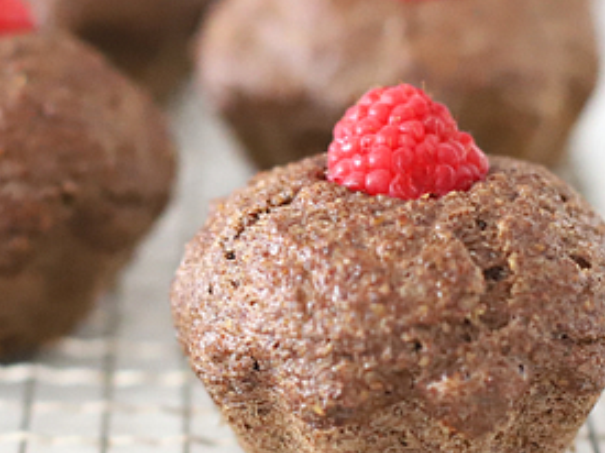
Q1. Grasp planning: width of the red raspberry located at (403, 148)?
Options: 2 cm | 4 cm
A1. 2 cm

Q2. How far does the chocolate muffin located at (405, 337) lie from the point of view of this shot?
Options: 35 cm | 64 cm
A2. 35 cm

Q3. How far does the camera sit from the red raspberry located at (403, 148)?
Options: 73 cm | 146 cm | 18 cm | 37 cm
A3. 37 cm

